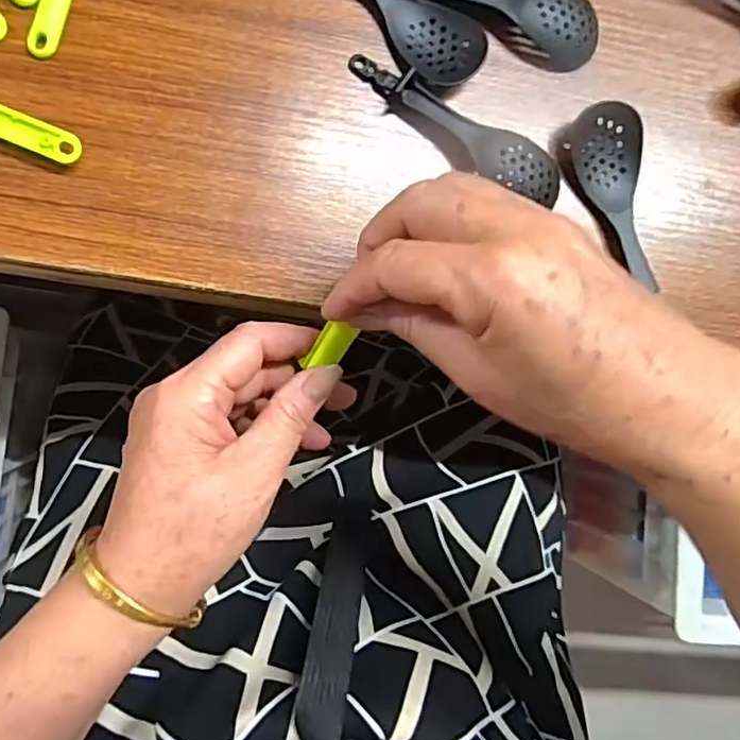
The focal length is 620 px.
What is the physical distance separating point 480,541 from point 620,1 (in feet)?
1.202

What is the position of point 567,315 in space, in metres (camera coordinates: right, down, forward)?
(0.063, -0.018, 0.212)

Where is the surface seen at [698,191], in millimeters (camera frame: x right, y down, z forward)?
(176, -98, 356)

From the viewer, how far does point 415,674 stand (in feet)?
1.217

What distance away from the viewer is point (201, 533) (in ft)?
0.804

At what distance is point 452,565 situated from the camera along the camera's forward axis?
1.561ft

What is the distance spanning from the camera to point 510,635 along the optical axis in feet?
1.554

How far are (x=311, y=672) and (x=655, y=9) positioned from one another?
0.404 m

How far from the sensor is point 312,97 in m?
0.313

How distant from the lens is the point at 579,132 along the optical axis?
1.102 ft

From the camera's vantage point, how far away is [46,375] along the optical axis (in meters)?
0.604

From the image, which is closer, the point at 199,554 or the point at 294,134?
the point at 199,554

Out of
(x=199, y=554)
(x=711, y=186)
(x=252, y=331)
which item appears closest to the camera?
(x=199, y=554)

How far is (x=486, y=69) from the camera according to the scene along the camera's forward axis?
0.335 metres

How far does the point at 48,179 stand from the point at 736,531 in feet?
1.058

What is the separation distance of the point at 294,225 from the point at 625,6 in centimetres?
22.3

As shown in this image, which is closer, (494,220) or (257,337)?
(494,220)

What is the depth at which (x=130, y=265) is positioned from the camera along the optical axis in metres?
0.291

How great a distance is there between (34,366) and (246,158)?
423 mm

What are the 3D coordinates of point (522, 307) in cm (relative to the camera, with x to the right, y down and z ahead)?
(4.9, -2.1, 21.0)

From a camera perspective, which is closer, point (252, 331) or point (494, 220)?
point (494, 220)

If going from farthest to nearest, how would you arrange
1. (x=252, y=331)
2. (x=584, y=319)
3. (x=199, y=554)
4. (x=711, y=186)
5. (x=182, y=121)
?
(x=711, y=186) > (x=182, y=121) > (x=252, y=331) > (x=199, y=554) > (x=584, y=319)

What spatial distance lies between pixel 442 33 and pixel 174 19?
14.0 cm
